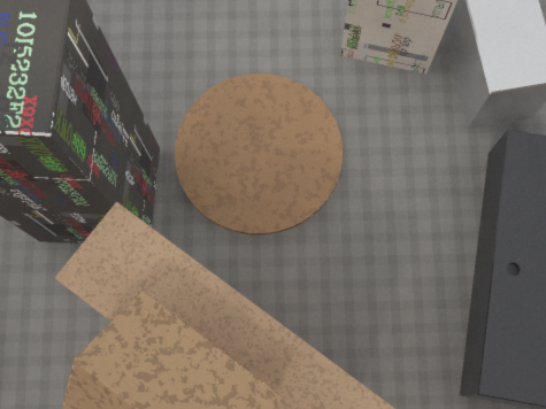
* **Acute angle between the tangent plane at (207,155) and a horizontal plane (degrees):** 0
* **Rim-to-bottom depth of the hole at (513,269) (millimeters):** 4
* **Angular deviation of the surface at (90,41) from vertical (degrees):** 0
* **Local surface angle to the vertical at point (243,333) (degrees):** 90
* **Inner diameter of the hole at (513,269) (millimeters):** 6
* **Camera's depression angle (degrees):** 76
